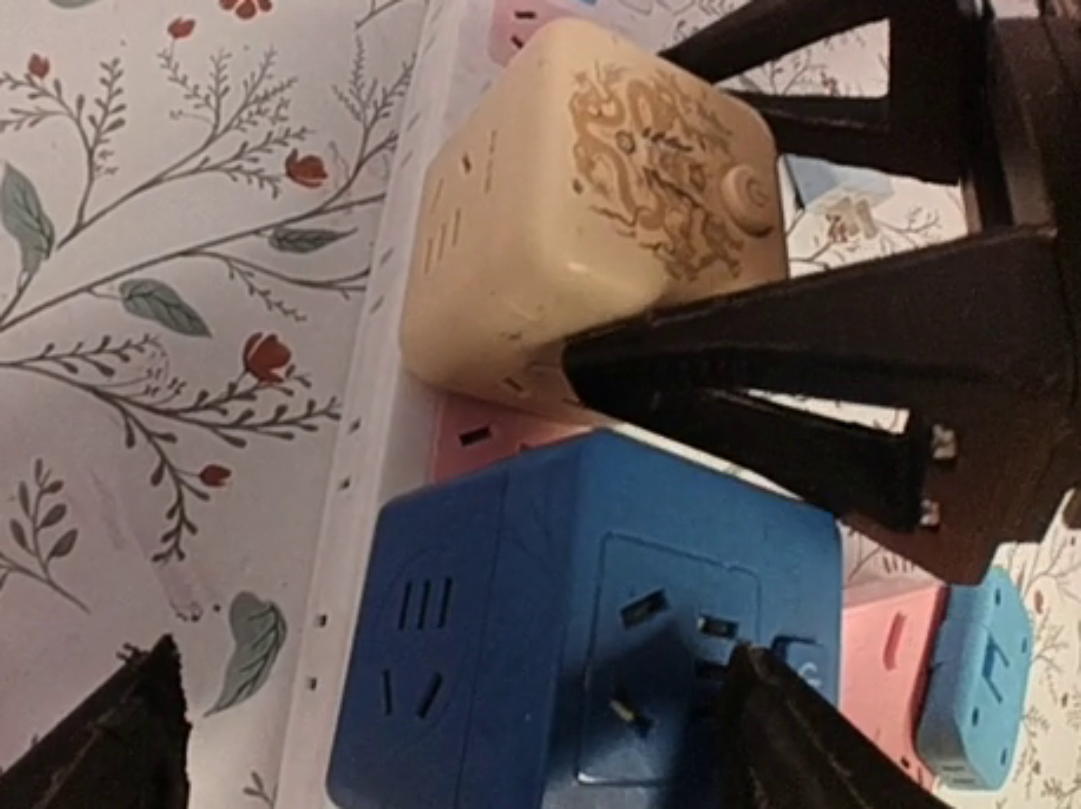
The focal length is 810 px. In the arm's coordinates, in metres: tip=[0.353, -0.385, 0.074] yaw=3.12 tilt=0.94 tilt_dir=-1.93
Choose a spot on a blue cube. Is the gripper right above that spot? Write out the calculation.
Blue cube: pixel (574, 682)
Going straight down, the gripper lands at: (444, 698)
Error right in the picture ~ 0.009 m
Error up in the picture ~ 0.003 m
Picture right, in the arm's axes = (cos(yaw), sin(yaw)) = (cos(3.12), sin(3.12)) = (-1.000, 0.022)
Picture up, in the arm's axes = (-sin(yaw), cos(yaw)) = (-0.022, -1.000)
Move = error right * picture right + error up * picture up = 0.009 * (-1.000, 0.022) + 0.003 * (-0.022, -1.000) = (-0.009, -0.003) m
Target = tip + move = (0.353, -0.385) + (-0.009, -0.003) = (0.344, -0.388) m
Distance to move = sqrt((-0.009)**2 + (-0.003)**2) = 0.009 m
Lined up (within 0.02 m)? 0.009 < 0.02, so yes
